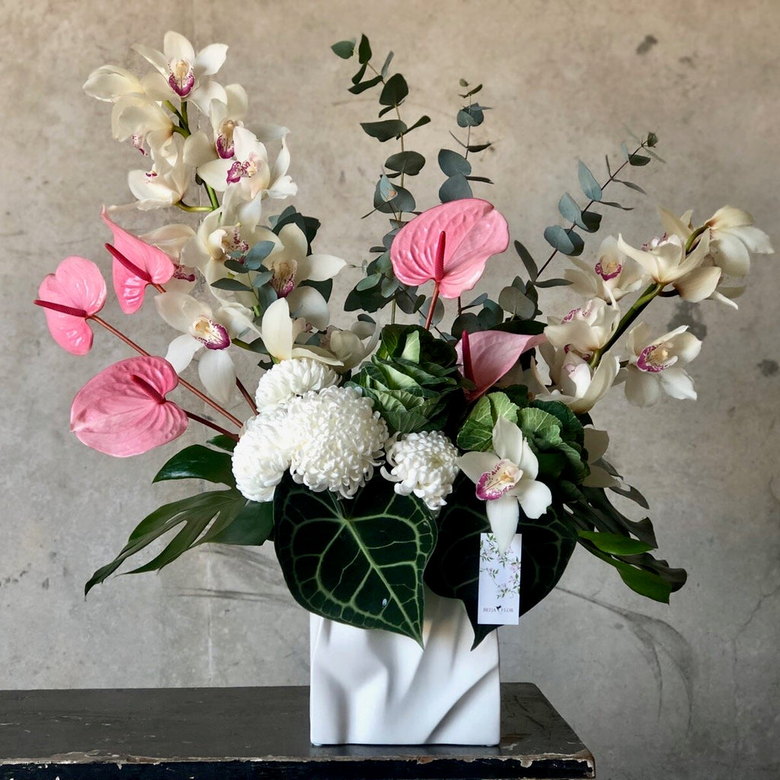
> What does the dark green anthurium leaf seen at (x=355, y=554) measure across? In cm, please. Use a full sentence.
Side to side, the width of the dark green anthurium leaf seen at (x=355, y=554) is about 16.9 cm.
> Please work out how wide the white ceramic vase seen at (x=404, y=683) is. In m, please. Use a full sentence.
The true width of the white ceramic vase seen at (x=404, y=683) is 0.191 m.
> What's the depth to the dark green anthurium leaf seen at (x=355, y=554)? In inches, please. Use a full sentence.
The distance between the lens and the dark green anthurium leaf seen at (x=355, y=554) is 51.0 in.
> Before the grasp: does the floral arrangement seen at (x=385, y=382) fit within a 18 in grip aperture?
nope
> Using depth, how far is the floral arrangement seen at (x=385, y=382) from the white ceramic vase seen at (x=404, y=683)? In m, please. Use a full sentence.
The estimated distance from the white ceramic vase seen at (x=404, y=683) to the floral arrangement seen at (x=385, y=382) is 0.313 m.
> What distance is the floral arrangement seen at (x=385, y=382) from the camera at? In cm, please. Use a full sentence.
The floral arrangement seen at (x=385, y=382) has a depth from the camera of 131.3 cm.
